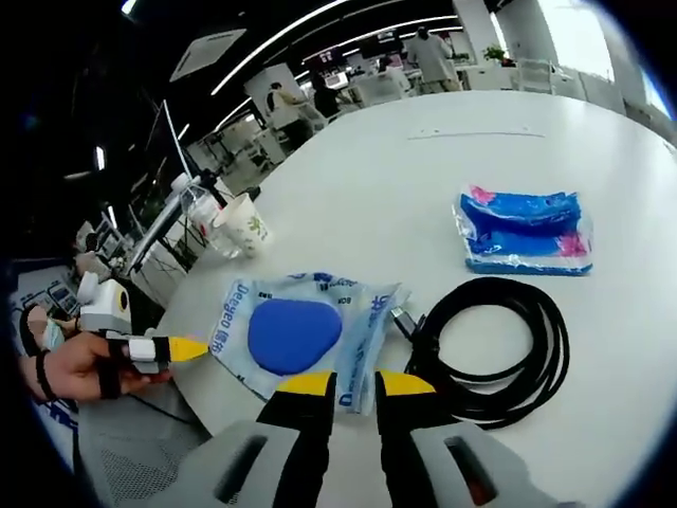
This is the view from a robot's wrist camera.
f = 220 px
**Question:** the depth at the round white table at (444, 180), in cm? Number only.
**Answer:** 26.5

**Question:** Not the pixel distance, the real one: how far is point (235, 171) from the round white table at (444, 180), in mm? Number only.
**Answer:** 4717

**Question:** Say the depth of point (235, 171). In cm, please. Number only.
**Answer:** 385.7

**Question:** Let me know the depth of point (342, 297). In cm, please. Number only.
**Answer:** 19.7

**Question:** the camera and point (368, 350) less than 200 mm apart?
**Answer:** yes

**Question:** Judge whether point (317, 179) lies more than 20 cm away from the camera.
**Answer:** yes

